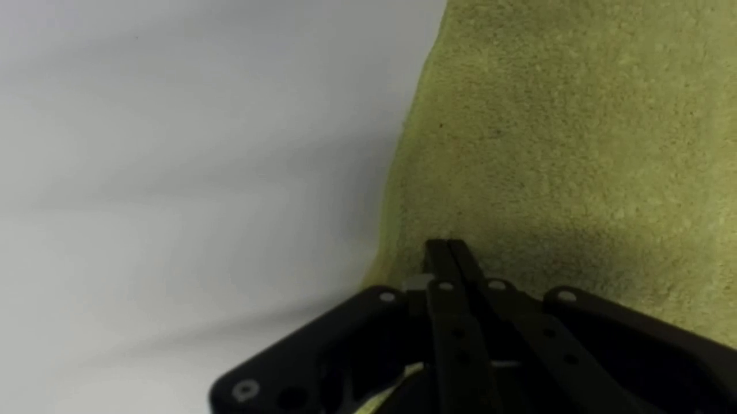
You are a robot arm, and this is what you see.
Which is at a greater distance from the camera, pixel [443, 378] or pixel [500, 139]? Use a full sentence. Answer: Ranking pixel [443, 378] and pixel [500, 139] by depth, the farther comes out as pixel [500, 139].
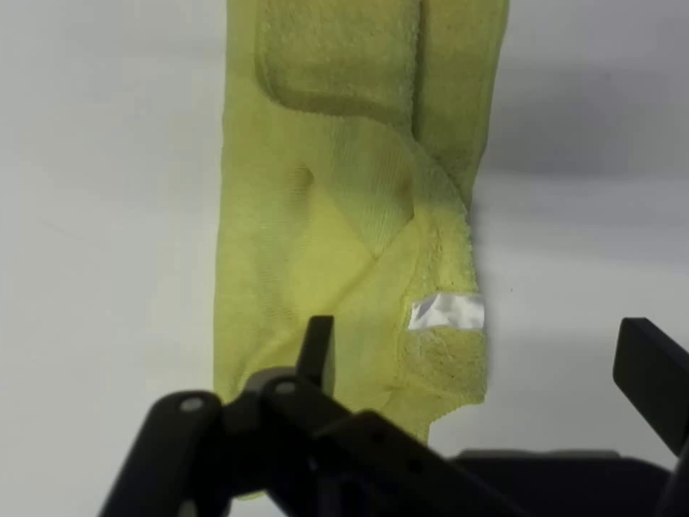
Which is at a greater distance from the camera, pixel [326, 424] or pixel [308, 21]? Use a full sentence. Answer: Ranking pixel [326, 424] and pixel [308, 21] by depth, the farther comes out as pixel [308, 21].
